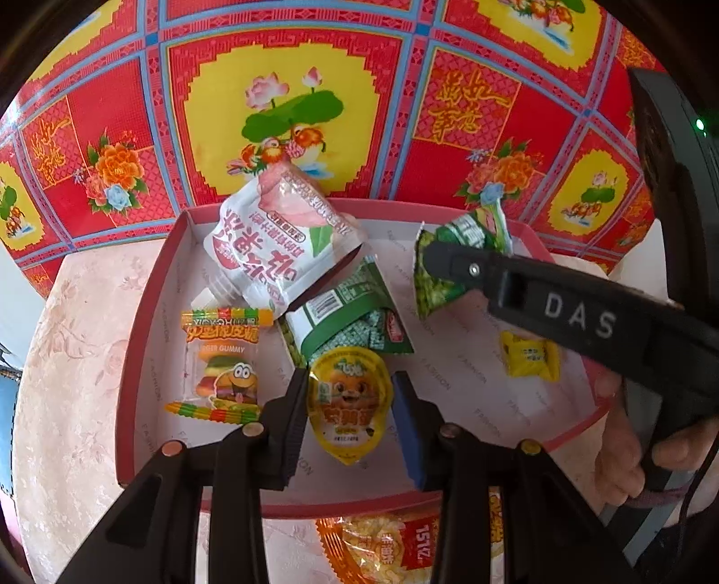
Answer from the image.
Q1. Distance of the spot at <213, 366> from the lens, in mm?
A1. 112

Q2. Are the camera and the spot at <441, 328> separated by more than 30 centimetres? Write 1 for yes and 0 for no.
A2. 0

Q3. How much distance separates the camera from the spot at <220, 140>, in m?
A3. 0.133

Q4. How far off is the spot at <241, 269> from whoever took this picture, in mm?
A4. 140

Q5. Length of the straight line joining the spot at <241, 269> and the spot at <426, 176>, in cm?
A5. 13.9

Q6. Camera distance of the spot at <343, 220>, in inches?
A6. 5.6

